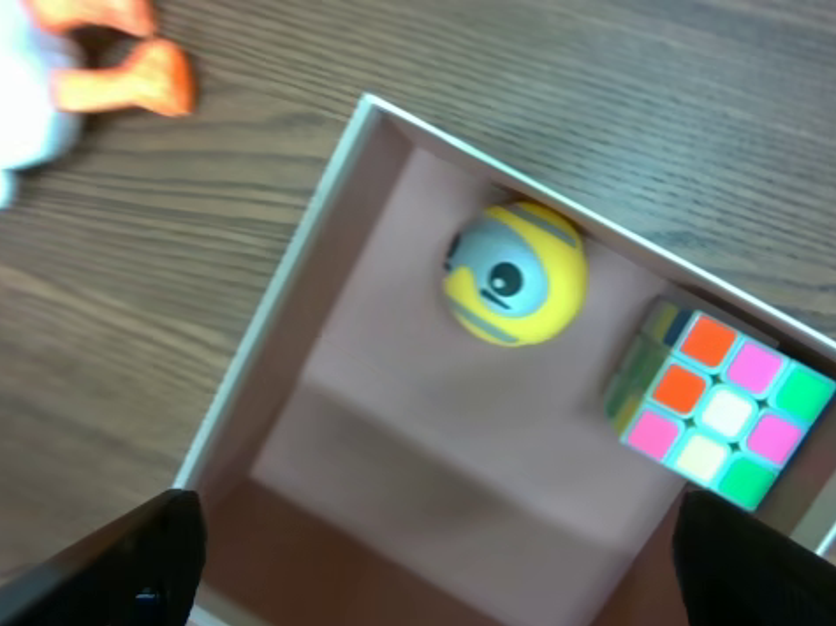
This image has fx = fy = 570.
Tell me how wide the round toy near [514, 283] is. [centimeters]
Just about 5.4 cm.
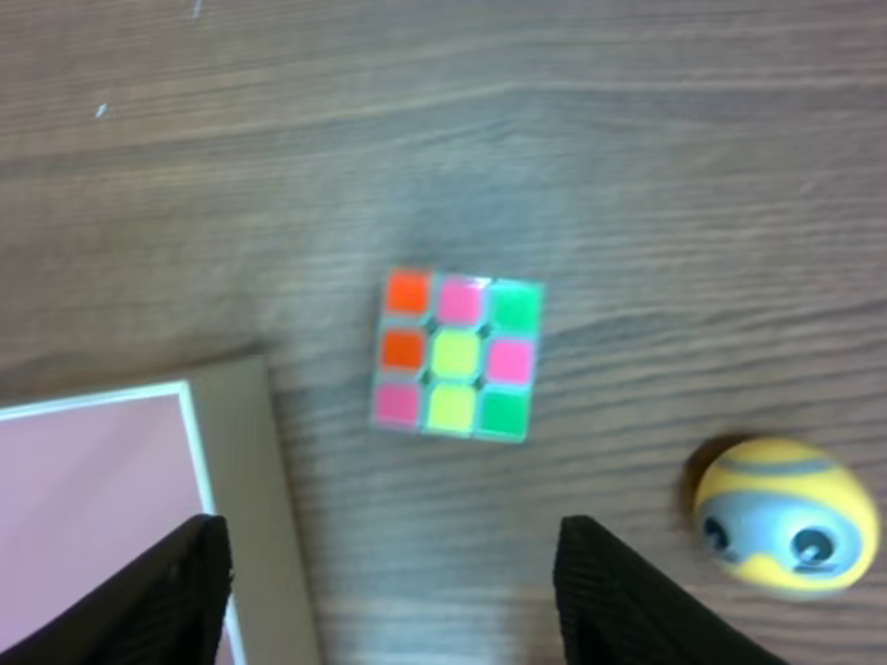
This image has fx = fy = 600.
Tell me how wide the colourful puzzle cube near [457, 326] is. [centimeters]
Just about 5.5 cm.
